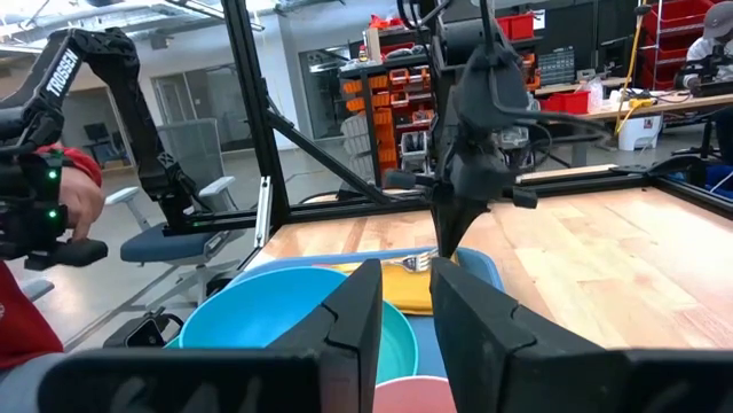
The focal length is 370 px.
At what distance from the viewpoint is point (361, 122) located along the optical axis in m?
2.73

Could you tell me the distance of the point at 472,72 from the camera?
13.35 inches

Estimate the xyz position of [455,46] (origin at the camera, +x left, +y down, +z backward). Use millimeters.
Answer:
(-93, -174, -396)

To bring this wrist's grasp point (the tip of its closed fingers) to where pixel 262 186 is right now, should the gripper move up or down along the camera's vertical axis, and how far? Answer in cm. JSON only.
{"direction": "up", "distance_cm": 6.3}

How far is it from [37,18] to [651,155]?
264.39 inches

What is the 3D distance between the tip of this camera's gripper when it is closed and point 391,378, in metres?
0.24

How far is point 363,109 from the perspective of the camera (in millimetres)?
2704

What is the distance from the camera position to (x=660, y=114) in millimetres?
2099

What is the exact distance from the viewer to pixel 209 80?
4902mm

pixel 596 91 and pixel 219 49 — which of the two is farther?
pixel 219 49

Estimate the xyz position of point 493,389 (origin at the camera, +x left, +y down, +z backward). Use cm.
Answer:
(-2.2, 3.2, -6.5)

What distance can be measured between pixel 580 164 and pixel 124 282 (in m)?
3.29

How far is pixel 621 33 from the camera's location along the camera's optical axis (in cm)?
373.3

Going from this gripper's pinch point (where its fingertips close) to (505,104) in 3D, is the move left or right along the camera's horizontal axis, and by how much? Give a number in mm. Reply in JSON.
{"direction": "right", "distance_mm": 114}

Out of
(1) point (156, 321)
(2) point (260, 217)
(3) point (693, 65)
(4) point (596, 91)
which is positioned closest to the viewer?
(1) point (156, 321)

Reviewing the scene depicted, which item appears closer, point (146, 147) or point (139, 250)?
point (146, 147)

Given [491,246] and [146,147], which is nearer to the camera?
[491,246]

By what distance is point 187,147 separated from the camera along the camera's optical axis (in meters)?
2.16

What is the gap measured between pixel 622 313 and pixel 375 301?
0.39 metres

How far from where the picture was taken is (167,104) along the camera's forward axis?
5010 mm

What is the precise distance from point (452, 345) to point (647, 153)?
13.713 ft

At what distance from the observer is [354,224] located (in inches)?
28.51

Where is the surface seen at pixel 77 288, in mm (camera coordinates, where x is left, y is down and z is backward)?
(2068, 567, -2611)

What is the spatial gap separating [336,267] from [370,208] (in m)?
0.26

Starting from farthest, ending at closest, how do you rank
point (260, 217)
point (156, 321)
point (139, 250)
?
point (139, 250) > point (260, 217) > point (156, 321)

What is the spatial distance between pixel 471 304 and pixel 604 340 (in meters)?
0.34

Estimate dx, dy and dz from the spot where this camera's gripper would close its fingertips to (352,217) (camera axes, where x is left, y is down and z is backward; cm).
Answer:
(4.3, -0.1, -65.2)
